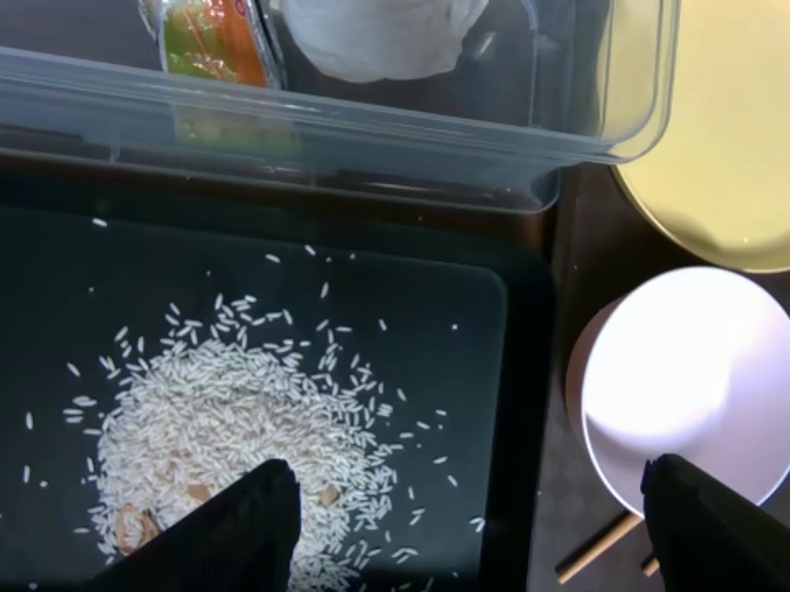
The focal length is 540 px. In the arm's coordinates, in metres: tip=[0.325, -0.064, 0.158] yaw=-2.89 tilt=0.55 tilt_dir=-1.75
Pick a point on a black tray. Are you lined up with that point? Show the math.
Black tray: pixel (460, 293)
Spot straight below the gripper: (377, 379)
Offset right in the picture ≈ 0.040 m
Offset up in the picture ≈ 0.041 m
Picture right, in the arm's axes = (cos(yaw), sin(yaw)) = (cos(-2.89), sin(-2.89)) = (-0.969, -0.249)
Picture up, in the arm's axes = (-sin(yaw), cos(yaw)) = (0.249, -0.969)
Move = offset right × picture right + offset up × picture up = 0.040 × (-0.969, -0.249) + 0.041 × (0.249, -0.969) = (-0.029, -0.050) m
Goal = tip + move = (0.325, -0.064) + (-0.029, -0.050) = (0.296, -0.114) m
Length of the move = √((-0.029)² + (-0.050)²) = 0.058 m
Lined up (within 0.02 m)? 0.058 ≥ 0.02, so no
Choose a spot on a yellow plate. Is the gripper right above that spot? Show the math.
Yellow plate: pixel (756, 181)
Spot straight below the gripper: (377, 379)
Offset right in the picture ≈ 0.211 m
Offset up in the picture ≈ 0.109 m
Picture right, in the arm's axes = (cos(yaw), sin(yaw)) = (cos(-2.89), sin(-2.89)) = (-0.969, -0.249)
Picture up, in the arm's axes = (-sin(yaw), cos(yaw)) = (0.249, -0.969)
Move = offset right × picture right + offset up × picture up = 0.211 × (-0.969, -0.249) + 0.109 × (0.249, -0.969) = (-0.177, -0.158) m
Goal = tip + move = (0.325, -0.064) + (-0.177, -0.158) = (0.148, -0.222) m
Length of the move = √((-0.177)² + (-0.158)²) = 0.237 m
Lined up (within 0.02 m)? 0.237 ≥ 0.02, so no
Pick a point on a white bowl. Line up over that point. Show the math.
White bowl: pixel (690, 377)
Spot straight below the gripper: (377, 379)
Offset right in the picture ≈ 0.166 m
Offset up in the picture ≈ -0.001 m
Picture right, in the arm's axes = (cos(yaw), sin(yaw)) = (cos(-2.89), sin(-2.89)) = (-0.969, -0.249)
Picture up, in the arm's axes = (-sin(yaw), cos(yaw)) = (0.249, -0.969)
Move = offset right × picture right + offset up × picture up = 0.166 × (-0.969, -0.249) + (-0.001) × (0.249, -0.969) = (-0.161, -0.040) m
Goal = tip + move = (0.325, -0.064) + (-0.161, -0.040) = (0.164, -0.104) m
Length of the move = √((-0.161)² + (-0.040)²) = 0.166 m
Lined up already (within 0.02 m)? 0.166 ≥ 0.02, so no
